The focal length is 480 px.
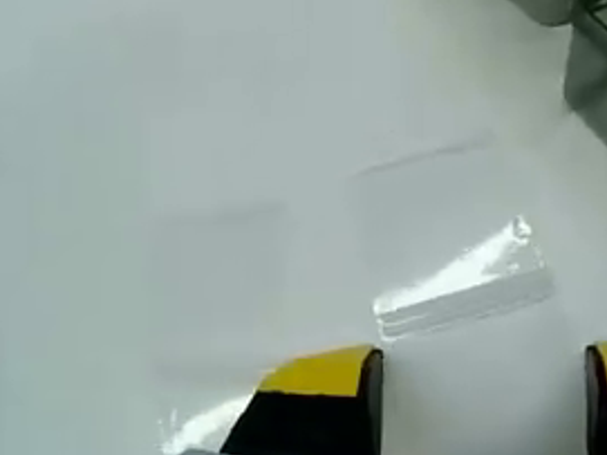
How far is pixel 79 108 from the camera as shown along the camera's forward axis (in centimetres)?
22.7

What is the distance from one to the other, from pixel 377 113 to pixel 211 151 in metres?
0.067

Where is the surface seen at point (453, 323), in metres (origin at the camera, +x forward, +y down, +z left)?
(0.129, 0.028, -0.041)

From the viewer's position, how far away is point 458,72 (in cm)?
16.1

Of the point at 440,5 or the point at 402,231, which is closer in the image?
the point at 402,231

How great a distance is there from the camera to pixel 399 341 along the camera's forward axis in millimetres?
133

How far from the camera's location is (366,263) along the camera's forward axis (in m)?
0.145

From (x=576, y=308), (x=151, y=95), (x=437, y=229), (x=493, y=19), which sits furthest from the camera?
(x=151, y=95)

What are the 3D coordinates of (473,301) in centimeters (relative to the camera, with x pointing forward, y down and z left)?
(12.9, 2.2, -4.8)

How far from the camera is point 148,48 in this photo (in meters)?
0.227

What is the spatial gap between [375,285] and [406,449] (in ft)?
0.163

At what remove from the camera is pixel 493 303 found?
0.127 metres

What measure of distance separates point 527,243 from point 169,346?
0.124m

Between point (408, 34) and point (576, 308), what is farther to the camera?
point (408, 34)

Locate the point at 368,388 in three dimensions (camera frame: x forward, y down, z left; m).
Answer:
(0.094, 0.033, -0.011)

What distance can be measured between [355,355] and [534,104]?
0.107 metres

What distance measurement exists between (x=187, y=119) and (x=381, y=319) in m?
0.117

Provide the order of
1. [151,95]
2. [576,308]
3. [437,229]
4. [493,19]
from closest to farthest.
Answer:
[576,308]
[437,229]
[493,19]
[151,95]

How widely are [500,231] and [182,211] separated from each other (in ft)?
0.374

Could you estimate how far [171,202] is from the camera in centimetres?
18.0

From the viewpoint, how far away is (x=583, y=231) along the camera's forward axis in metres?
0.124

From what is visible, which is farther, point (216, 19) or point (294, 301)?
point (216, 19)

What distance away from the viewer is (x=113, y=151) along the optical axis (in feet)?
0.670
